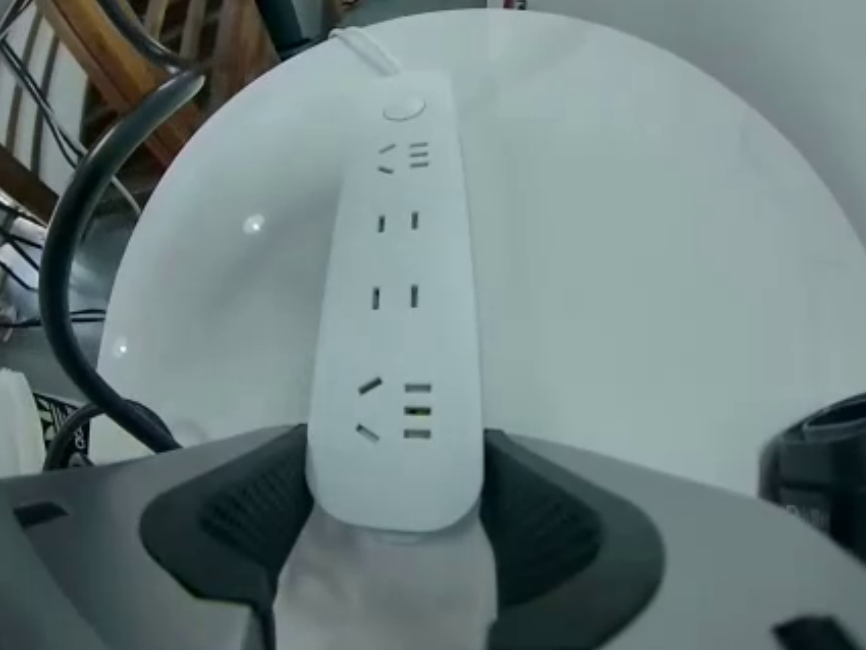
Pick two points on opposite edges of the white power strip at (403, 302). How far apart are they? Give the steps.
True size ≈ 5.2 cm
Endpoints: (325, 302), (473, 302)
Size in the image = 473 - 325 = 148 px
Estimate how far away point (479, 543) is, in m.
0.092
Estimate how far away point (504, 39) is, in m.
0.226
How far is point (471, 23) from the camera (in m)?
0.246
